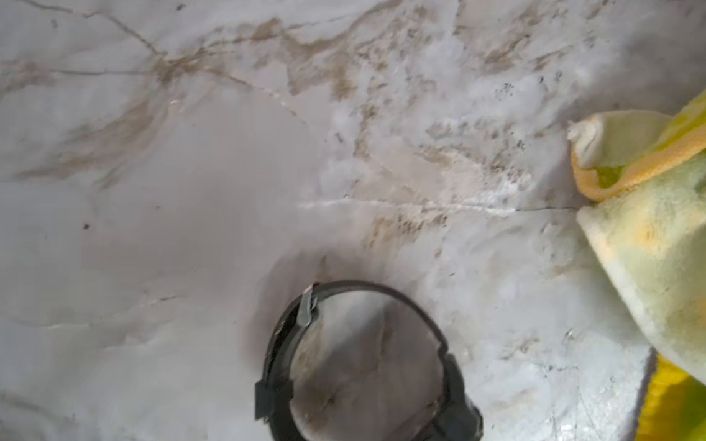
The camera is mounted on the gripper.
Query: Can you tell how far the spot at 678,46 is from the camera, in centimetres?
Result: approx. 16.8 centimetres
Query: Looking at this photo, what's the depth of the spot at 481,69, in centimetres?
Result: approx. 17.2 centimetres
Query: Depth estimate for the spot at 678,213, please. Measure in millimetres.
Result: approx. 138 millimetres
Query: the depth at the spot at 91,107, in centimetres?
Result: approx. 18.1 centimetres
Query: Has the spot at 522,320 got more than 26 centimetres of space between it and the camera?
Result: no
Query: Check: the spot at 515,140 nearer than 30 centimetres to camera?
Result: yes
